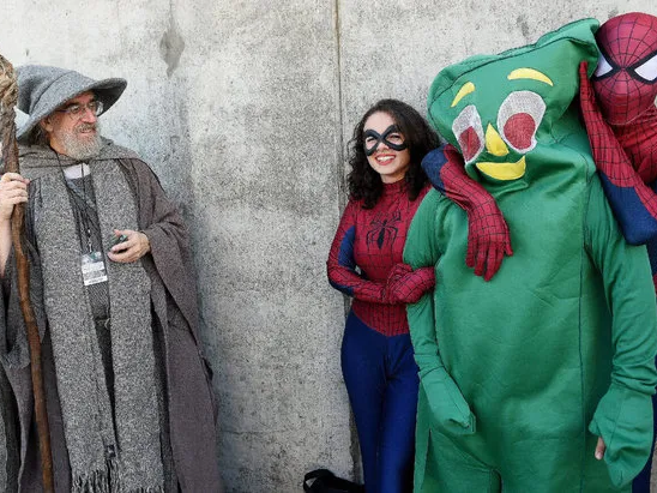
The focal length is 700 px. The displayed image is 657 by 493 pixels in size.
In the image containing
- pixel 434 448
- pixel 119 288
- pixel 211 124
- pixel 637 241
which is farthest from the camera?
pixel 211 124

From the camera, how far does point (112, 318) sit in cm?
282

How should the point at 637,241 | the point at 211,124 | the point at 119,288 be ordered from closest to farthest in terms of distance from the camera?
the point at 637,241
the point at 119,288
the point at 211,124

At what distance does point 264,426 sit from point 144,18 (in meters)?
2.12

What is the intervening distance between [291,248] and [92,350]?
3.40ft

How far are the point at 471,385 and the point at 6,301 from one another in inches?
70.1

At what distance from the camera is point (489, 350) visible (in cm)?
210

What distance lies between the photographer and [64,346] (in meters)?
2.77

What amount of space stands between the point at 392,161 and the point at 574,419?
1231 mm

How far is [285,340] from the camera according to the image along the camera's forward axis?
3.46 meters

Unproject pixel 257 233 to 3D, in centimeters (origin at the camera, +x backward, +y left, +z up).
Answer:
(-342, 35, 6)

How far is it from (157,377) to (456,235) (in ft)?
4.91

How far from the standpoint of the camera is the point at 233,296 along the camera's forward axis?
11.5 feet

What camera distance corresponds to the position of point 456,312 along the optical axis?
217cm

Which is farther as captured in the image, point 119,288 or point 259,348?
point 259,348

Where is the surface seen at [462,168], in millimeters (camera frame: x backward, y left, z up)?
(-2198, -419, 244)

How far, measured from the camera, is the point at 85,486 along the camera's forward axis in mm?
2847

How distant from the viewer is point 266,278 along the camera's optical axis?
3444 millimetres

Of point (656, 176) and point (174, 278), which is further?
point (174, 278)

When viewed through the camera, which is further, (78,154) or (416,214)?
(78,154)

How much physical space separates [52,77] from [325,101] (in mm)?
1158

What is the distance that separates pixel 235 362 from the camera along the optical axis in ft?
11.7

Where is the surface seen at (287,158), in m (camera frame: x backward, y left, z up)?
(-3.31, 0.19, 0.41)
